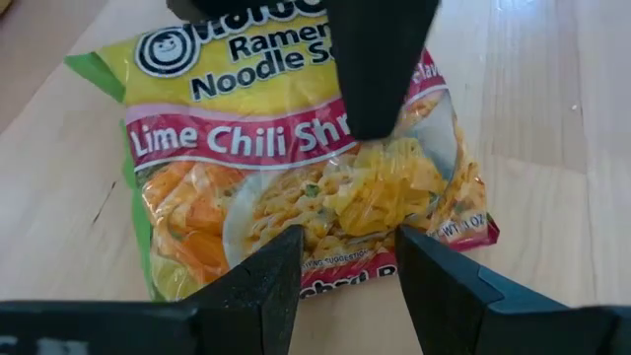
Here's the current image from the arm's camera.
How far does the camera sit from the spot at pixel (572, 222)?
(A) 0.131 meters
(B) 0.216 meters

A

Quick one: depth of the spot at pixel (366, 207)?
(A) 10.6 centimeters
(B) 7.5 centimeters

A

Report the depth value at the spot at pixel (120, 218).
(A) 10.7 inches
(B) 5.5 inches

B

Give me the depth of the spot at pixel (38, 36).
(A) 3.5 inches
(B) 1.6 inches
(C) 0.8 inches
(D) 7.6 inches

D

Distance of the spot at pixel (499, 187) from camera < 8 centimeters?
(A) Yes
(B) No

B

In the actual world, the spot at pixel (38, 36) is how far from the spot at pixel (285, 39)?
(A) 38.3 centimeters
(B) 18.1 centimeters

B

